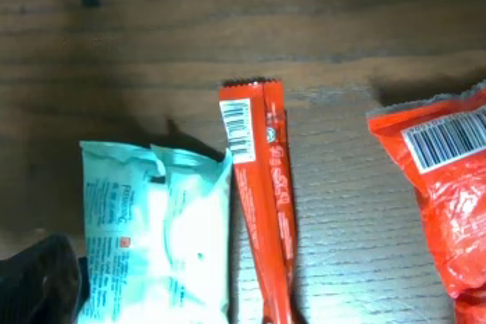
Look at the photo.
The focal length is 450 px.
Increasing the gripper's distance from the pale green packet @ [156, 188] requires a lateral move to the right.
direction to move the red packet @ [252, 100] to reach the pale green packet @ [156, 188], left or right: left
In this shot, the vertical image direction of the pale green packet @ [156, 188] with respect to the red packet @ [252, 100] is down.
